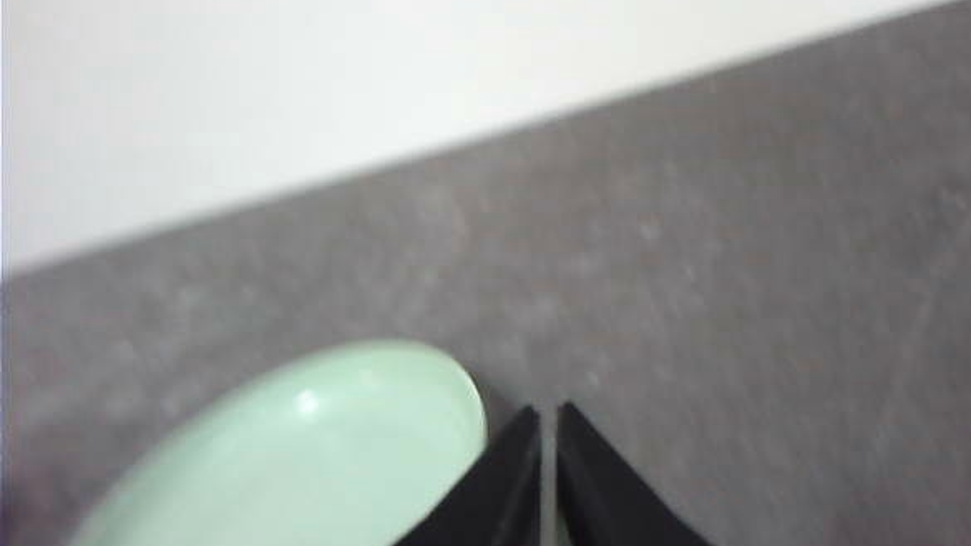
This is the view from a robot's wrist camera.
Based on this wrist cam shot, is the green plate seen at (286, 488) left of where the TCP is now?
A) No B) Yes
B
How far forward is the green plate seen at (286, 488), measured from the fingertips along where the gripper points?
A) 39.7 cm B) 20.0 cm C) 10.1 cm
B
